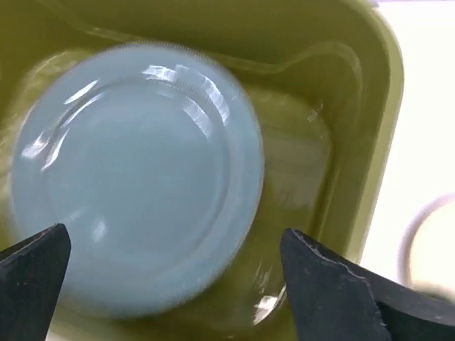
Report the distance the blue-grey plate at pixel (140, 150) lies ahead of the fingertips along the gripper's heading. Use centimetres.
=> The blue-grey plate at pixel (140, 150) is 15.6 cm ahead.
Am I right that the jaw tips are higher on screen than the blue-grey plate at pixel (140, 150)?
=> No.
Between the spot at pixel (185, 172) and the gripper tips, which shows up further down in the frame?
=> The gripper tips are further down in the frame.
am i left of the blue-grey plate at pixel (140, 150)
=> no
